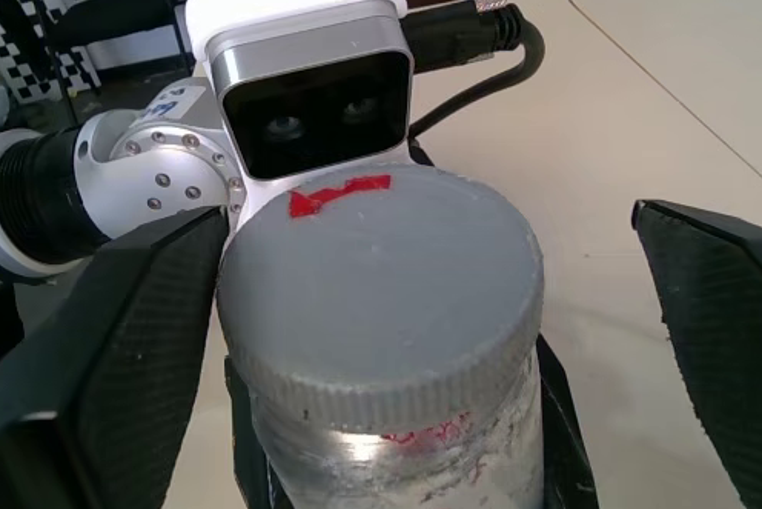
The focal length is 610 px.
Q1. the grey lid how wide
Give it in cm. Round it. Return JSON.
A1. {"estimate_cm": 4}

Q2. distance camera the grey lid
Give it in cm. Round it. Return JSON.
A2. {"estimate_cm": 8}

